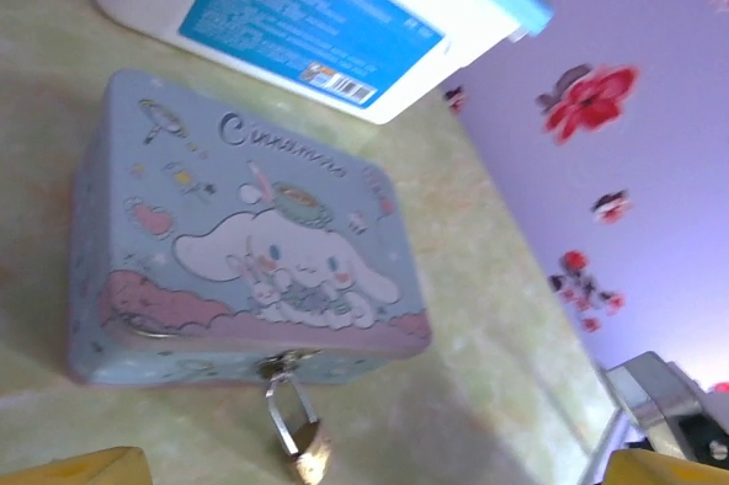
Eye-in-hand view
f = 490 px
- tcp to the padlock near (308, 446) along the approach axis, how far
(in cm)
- 11.5 cm
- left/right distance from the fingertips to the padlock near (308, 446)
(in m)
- 0.036 m to the left
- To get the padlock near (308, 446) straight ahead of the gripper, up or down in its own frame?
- down
